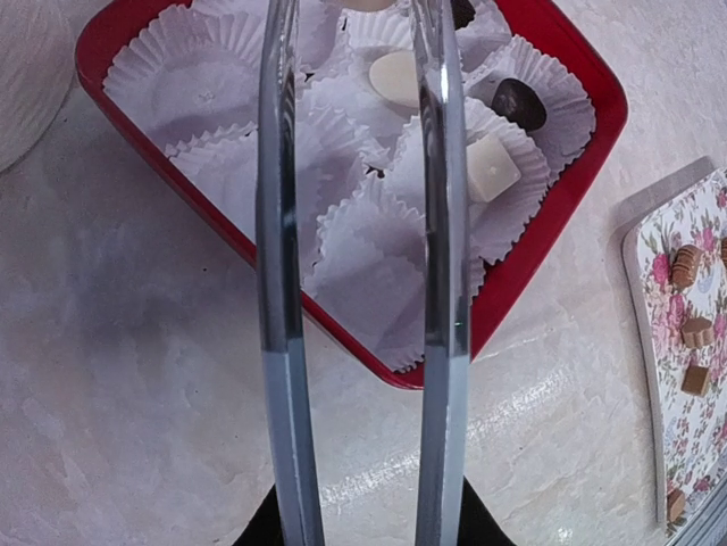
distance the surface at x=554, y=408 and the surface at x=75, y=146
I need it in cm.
~29.0 cm

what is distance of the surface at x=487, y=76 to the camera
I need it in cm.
~18.2 cm

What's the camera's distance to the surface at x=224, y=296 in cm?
~16.6 cm

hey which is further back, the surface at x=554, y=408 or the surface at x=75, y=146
The surface at x=554, y=408

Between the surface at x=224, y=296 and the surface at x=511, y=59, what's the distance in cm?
~18.7 cm

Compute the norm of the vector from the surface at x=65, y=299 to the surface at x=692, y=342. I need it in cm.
~39.6 cm

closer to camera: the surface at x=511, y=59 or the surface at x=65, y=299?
The surface at x=65, y=299

